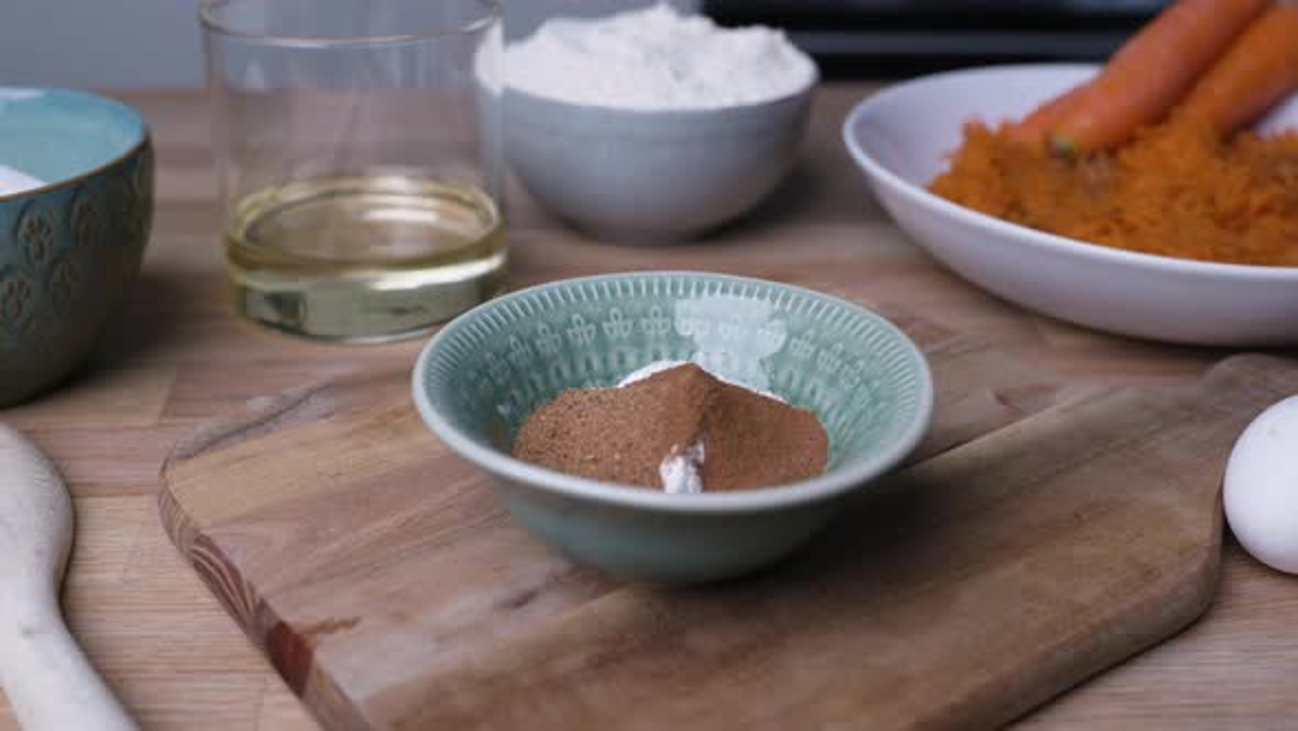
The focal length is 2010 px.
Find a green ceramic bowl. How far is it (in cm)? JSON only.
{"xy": [705, 335], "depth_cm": 57.6}
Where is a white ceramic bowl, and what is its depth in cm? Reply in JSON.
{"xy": [652, 161], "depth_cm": 71.8}
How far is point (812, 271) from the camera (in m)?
0.74
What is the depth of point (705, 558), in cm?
48.7
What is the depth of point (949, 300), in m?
0.72
